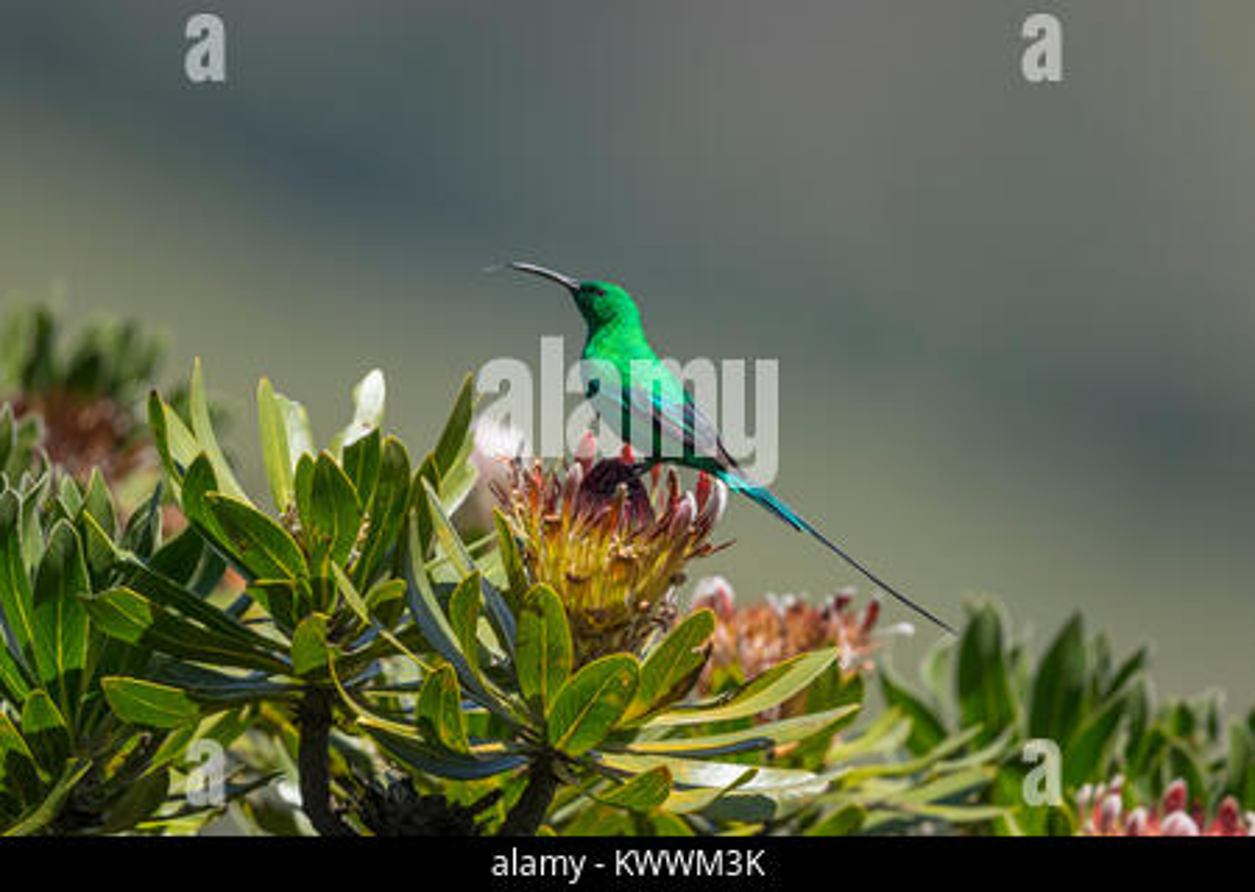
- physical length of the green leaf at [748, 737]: 9 cm.
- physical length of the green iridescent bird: 25 cm.
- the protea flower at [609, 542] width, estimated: 9 cm.
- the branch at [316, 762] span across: 1 cm.
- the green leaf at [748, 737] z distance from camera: 85 cm.
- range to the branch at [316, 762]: 82 cm.
